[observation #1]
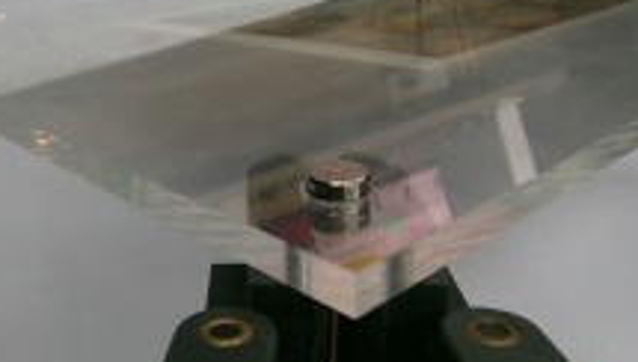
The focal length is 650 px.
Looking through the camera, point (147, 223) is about 206 millimetres away.
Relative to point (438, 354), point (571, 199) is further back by 218 millimetres.
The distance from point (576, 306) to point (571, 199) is 66 millimetres.
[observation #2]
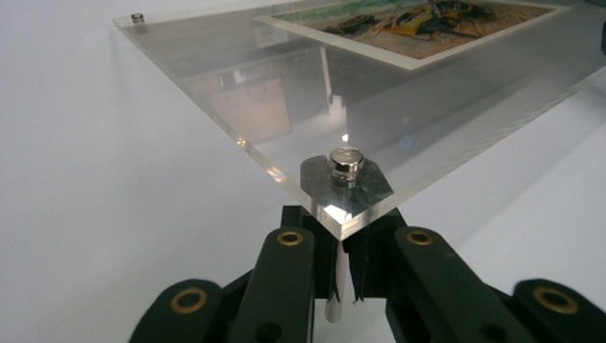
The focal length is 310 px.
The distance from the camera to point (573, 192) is 178 millimetres.
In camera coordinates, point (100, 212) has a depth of 135 millimetres.
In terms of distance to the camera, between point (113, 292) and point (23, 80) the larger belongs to point (23, 80).
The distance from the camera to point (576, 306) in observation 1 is 240 millimetres.
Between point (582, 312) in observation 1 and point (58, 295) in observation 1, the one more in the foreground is point (58, 295) in observation 1.
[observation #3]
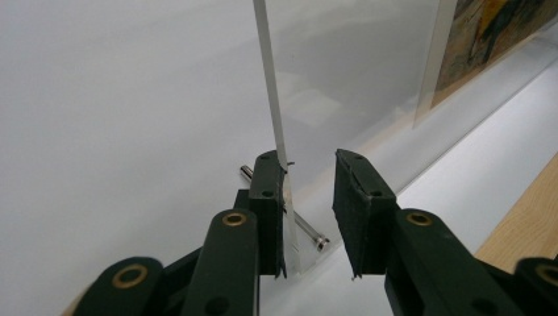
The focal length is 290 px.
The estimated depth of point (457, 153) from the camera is 200 millimetres.
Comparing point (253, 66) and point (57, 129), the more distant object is point (253, 66).
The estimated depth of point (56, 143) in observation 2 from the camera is 155 millimetres.
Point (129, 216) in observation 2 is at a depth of 136 millimetres.
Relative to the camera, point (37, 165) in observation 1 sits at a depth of 210 millimetres.
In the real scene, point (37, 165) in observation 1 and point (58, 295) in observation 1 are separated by 56 millimetres, point to point.
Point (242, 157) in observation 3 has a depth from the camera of 181 millimetres.
